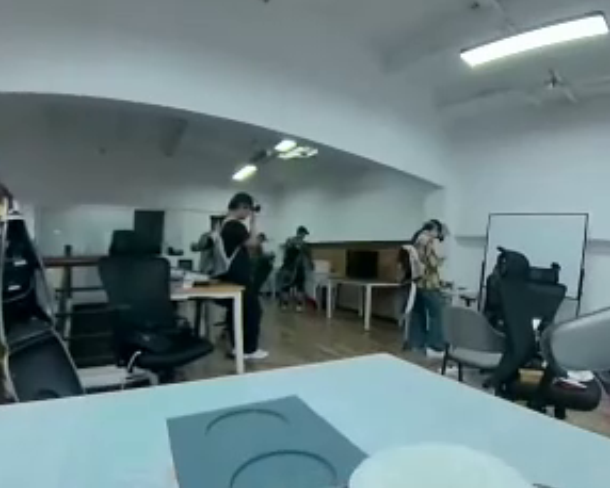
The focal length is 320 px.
> is pixel [216, 307] further away than 30 ft from cam
(Y/N)
N
> Estimate the distance between the camera and pixel [331, 43]. A rough figure will do.
11 ft
> From the camera's viewpoint, is pixel [182, 241] closer in than pixel [453, 128]? (Y/N)
N
> Looking at this photo, what's the depth of pixel [248, 414]? A rough figure will do.
1 ft
> What's the camera depth reading for pixel [544, 75]? A rough figure will do.
9 ft
> Can you estimate how far pixel [331, 43] is from pixel [363, 160]? A rough figure will do.
4 ft
> So how far away from us is pixel [363, 160] in this picture? A rough figure will do.
12 ft
> How far apart, point to point, are pixel [544, 75] and pixel [182, 241]? A rough figure will do.
21 ft
